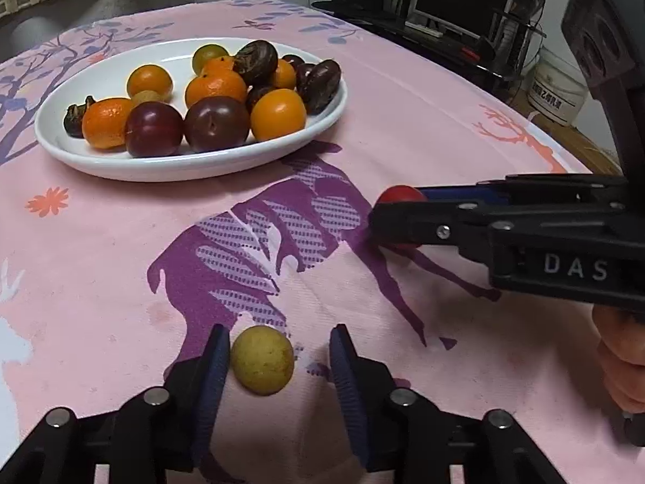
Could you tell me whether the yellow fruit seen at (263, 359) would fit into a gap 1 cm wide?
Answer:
No
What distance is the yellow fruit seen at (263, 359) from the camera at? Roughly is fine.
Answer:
About 0.12 m
